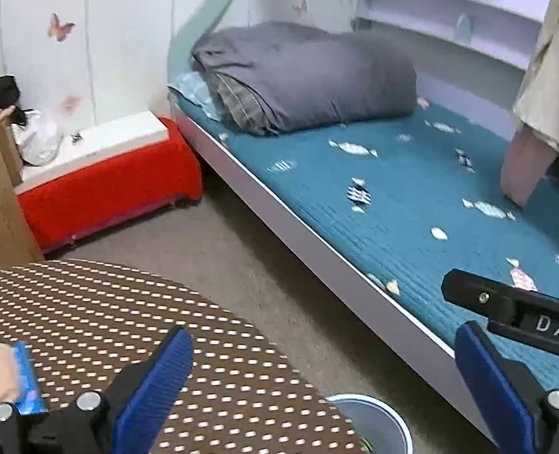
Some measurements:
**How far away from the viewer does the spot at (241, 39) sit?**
about 1365 mm

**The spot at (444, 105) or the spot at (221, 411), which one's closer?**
the spot at (221, 411)

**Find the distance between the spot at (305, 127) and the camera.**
about 1260 mm

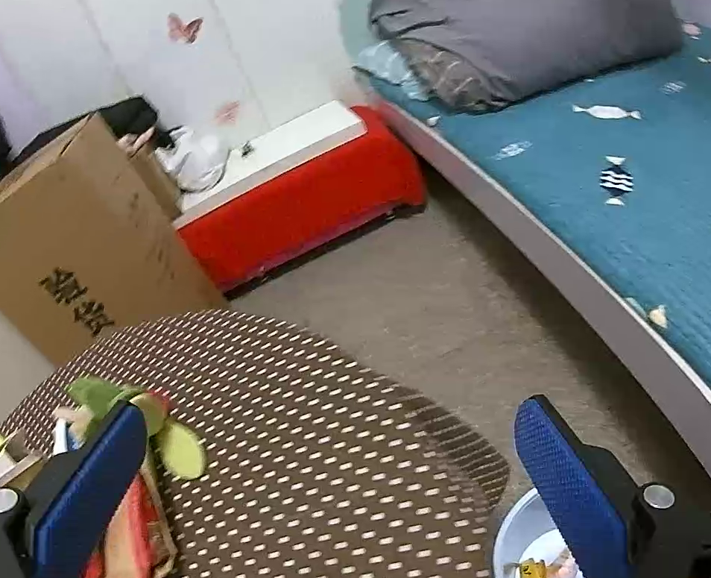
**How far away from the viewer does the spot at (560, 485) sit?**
about 88 mm

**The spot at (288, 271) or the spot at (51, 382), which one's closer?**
the spot at (51, 382)

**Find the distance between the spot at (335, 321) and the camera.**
about 1397 mm

